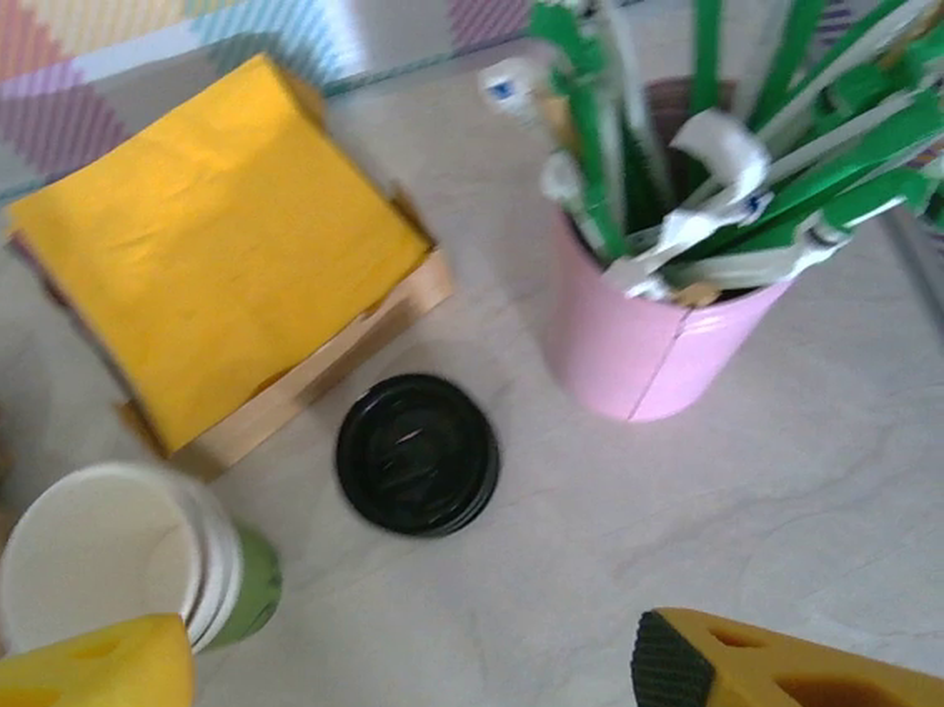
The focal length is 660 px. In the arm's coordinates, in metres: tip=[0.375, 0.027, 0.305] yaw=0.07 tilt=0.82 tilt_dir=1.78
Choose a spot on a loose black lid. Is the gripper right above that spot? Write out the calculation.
Loose black lid: pixel (418, 454)
Spot straight below the gripper: (489, 642)
Gap right in the picture ≈ -0.033 m
Gap up in the picture ≈ 0.100 m
Picture right, in the arm's axes = (cos(yaw), sin(yaw)) = (cos(0.07), sin(0.07)) = (0.998, 0.070)
Picture up, in the arm's axes = (-sin(yaw), cos(yaw)) = (-0.070, 0.998)
Move = gap right × picture right + gap up × picture up = -0.033 × (0.998, 0.070) + 0.100 × (-0.070, 0.998) = (-0.040, 0.097) m
Target = tip + move = (0.375, 0.027) + (-0.040, 0.097) = (0.335, 0.124) m
Distance to move = √((-0.040)² + 0.097²) = 0.105 m
Lined up (within 0.02 m)? 0.105 ≥ 0.02, so no
